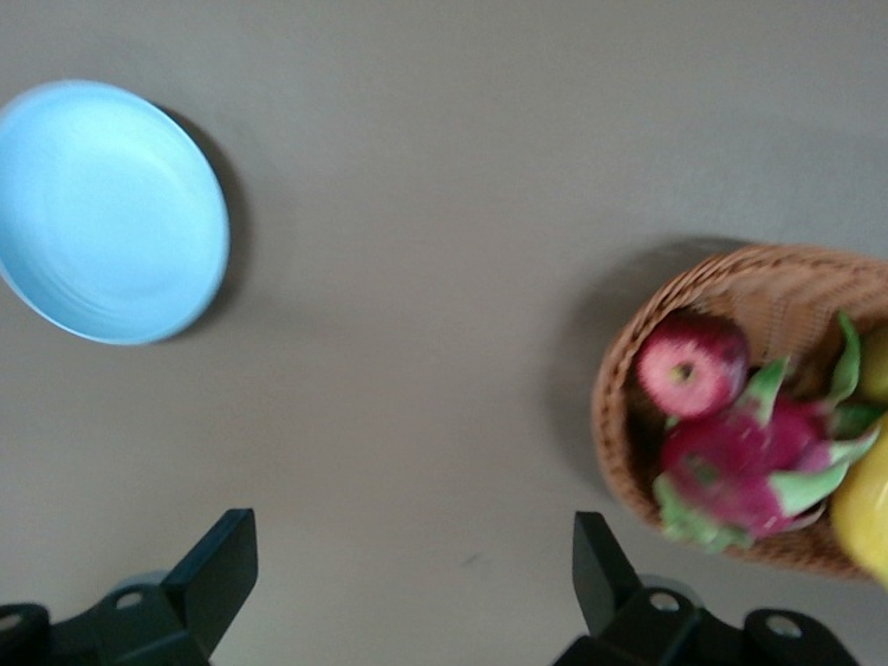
How much more forward travel do the fingers need to be level with the apple at pixel (691,368), in cm? Format: JSON

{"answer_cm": 19.9}

How far does the TCP still need to travel forward to reach the level of the blue plate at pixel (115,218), in cm? Format: JSON

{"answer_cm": 28.4}

in gripper frame, up/down to the blue plate, in cm? Format: JSON Positive means up.

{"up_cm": 13.6}

